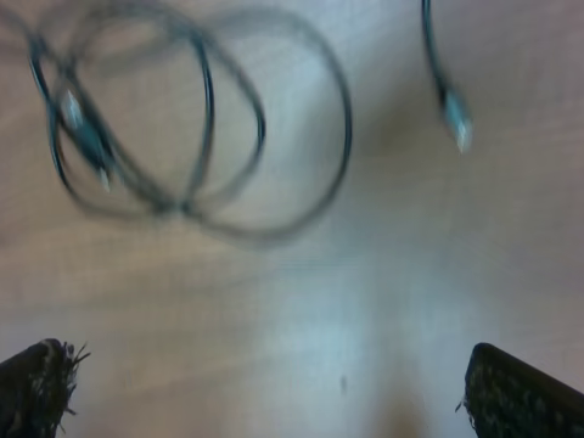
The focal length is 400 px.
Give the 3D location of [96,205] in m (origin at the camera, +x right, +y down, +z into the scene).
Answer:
(-0.166, -0.012, 0.328)

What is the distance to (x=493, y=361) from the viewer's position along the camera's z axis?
0.086 meters

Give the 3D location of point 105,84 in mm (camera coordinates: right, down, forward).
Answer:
(-140, -101, 289)

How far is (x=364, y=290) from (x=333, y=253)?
39 millimetres

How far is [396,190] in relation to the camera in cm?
28.1

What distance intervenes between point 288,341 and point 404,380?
0.338 ft

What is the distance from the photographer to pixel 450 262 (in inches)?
11.55

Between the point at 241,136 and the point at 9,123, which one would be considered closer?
the point at 241,136

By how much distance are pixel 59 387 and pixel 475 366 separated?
97 millimetres

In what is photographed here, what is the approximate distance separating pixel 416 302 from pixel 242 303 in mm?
142

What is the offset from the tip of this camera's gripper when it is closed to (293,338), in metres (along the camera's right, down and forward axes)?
(0.005, 0.069, 0.248)

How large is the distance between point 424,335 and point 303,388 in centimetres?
12.1

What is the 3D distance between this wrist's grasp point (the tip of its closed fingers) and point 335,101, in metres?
0.209

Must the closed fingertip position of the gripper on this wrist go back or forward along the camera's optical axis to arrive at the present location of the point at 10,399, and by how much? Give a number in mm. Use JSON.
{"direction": "back", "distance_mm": 23}

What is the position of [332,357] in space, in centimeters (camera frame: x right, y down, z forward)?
(3.5, 11.9, 34.2)

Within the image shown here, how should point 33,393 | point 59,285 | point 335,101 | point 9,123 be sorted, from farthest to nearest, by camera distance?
point 59,285
point 9,123
point 335,101
point 33,393

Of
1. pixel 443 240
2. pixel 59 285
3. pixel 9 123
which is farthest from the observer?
pixel 59 285

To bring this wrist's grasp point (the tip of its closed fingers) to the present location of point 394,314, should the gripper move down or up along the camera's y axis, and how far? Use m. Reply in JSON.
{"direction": "down", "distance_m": 0.042}

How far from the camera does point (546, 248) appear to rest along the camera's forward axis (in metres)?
0.278

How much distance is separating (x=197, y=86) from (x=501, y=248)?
0.244 m

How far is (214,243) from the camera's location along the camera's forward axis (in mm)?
322

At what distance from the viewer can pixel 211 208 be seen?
311 mm

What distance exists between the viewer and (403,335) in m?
0.322

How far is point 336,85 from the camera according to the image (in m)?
0.263

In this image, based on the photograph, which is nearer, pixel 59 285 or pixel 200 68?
pixel 200 68

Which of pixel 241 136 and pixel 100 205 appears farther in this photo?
pixel 100 205

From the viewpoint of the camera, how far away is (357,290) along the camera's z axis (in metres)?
0.315
